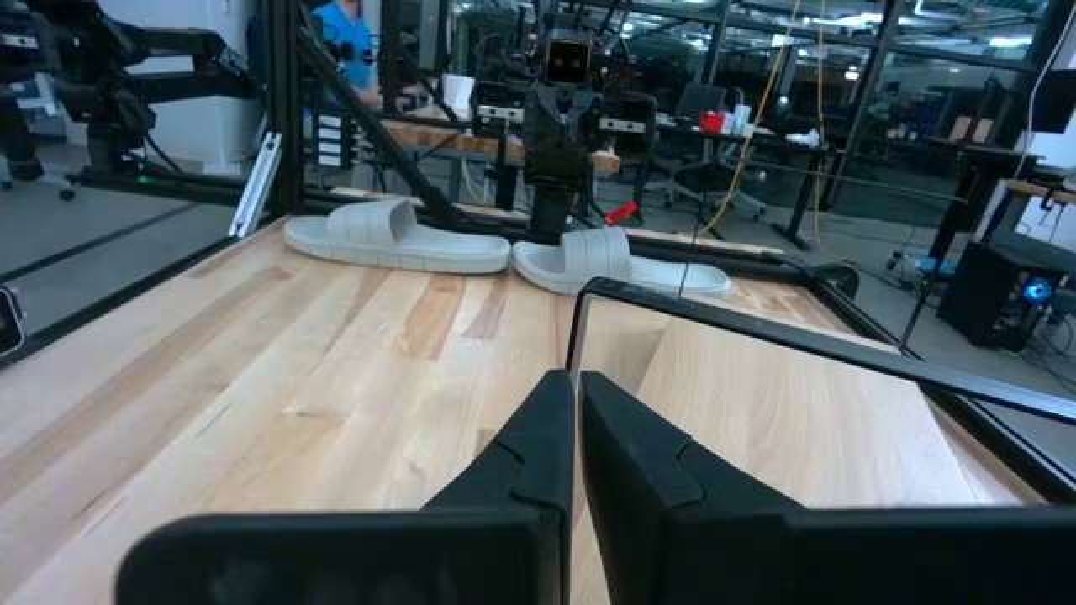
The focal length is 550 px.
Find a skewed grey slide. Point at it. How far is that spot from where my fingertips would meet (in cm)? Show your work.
Where the fingertips would meet: pixel (588, 391), depth ≈ 10.9 cm
Skewed grey slide: pixel (372, 234), depth ≈ 60.5 cm
Ahead = object depth - fingertip depth = 60.5 - 10.9 = 49.6 cm
Right of the fingertips ≈ -19.0 cm
Down from the fingertips ≈ -8.9 cm
Straight-line distance = √(ahead² + right² + down²) = √(49.6² + (-19.0)² + (-8.9)²) = 53.9 cm
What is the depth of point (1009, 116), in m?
3.523
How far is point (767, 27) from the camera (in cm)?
414.7
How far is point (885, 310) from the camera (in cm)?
322.0
